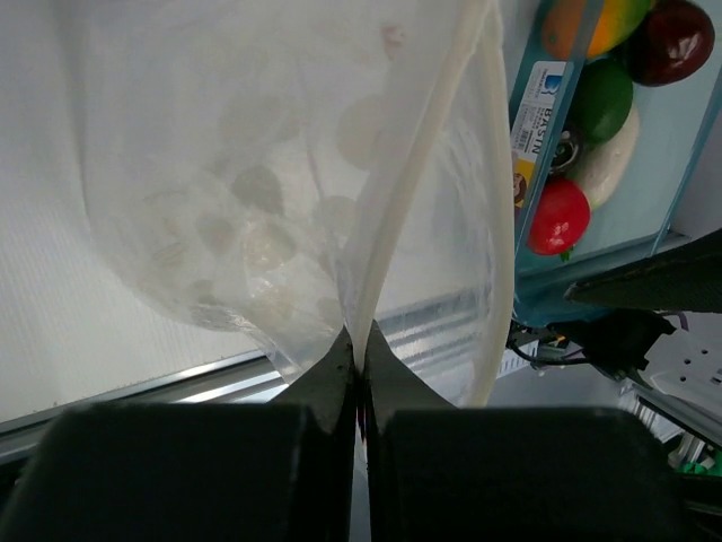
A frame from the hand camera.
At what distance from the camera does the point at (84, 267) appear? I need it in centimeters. roughly 29.9cm
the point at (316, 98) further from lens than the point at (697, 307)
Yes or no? yes
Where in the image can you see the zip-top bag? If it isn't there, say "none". (227, 158)
